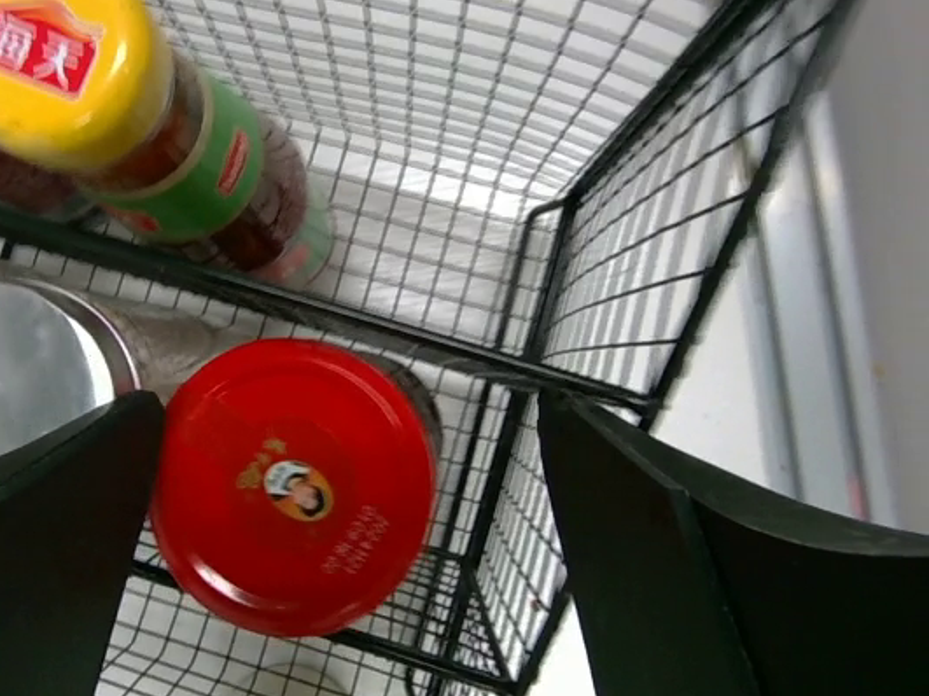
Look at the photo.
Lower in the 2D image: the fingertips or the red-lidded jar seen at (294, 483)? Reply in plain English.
The red-lidded jar seen at (294, 483) is lower in the 2D image.

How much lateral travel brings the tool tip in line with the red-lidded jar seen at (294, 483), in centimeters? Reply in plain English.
The side-to-side move that centers the gripper on the red-lidded jar seen at (294, 483) is 1.1 cm to the left.

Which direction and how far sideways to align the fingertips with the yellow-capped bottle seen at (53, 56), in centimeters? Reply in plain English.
To be in line with the yellow-capped bottle seen at (53, 56), the fingertips should slide 4.3 cm to the left.

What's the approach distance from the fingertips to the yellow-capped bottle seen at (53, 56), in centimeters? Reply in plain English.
Only counting the approach direction, the yellow-capped bottle seen at (53, 56) is forward of the fingertip plane by 1.5 cm.

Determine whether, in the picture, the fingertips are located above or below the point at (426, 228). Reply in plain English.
In the picture, the fingertips are below the point at (426, 228).

